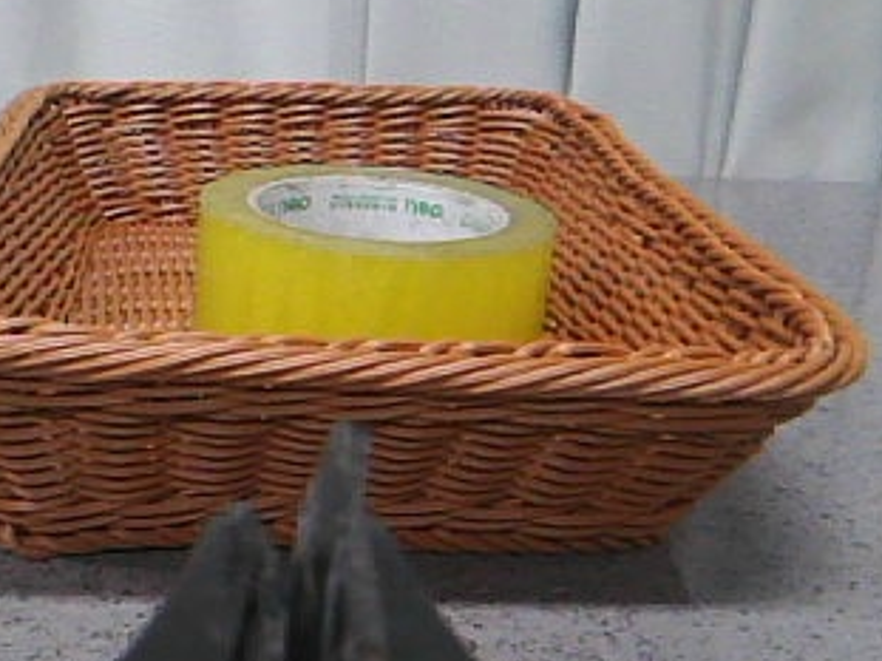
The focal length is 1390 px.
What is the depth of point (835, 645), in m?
0.324
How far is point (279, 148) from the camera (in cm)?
61.5
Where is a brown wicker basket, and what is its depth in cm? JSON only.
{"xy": [687, 392], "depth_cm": 30.5}
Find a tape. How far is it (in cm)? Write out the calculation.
Location: (327, 251)
Endpoints: (200, 246), (548, 258)
Size in pixels = √((548 - 200)² + (258 - 246)²) = 348 px
Physical size ≈ 10.3 cm
Depth = focal length × physical size / size in pixels = 1390 × 10.3 / 348 = 41.1 cm
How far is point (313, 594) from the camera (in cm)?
10.3
